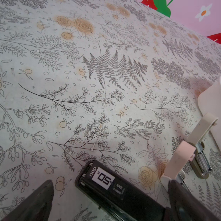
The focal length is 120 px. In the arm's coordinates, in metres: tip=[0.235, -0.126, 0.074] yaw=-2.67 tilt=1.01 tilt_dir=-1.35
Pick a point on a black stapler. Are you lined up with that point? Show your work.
Black stapler: pixel (112, 187)
Going straight down, the gripper lands at: (96, 187)
Error right in the image ≈ 0.017 m
Error up in the image ≈ 0.000 m
Image right, in the arm's axes = (cos(yaw), sin(yaw)) = (cos(-2.67), sin(-2.67)) = (-0.891, -0.454)
Image up, in the arm's axes = (-sin(yaw), cos(yaw)) = (0.454, -0.891)
Move = error right × image right + error up × image up = 0.017 × (-0.891, -0.454) + 0.000 × (0.454, -0.891) = (-0.015, -0.008) m
Target = tip + move = (0.235, -0.126) + (-0.015, -0.008) = (0.220, -0.134) m
Distance to move = √((-0.015)² + (-0.008)²) = 0.017 m
Lined up (within 0.02 m)? 0.017 < 0.02, so yes
